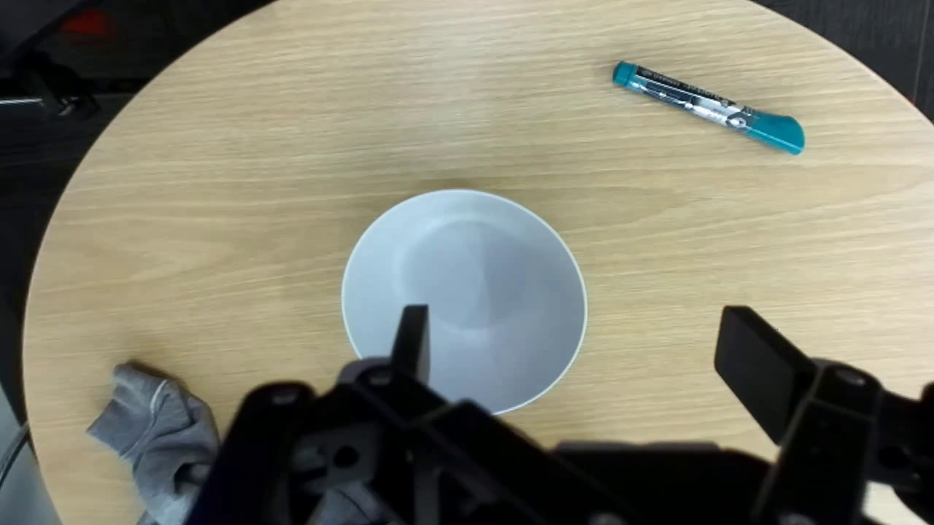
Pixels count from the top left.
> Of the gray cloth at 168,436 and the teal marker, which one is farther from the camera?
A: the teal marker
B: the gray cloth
B
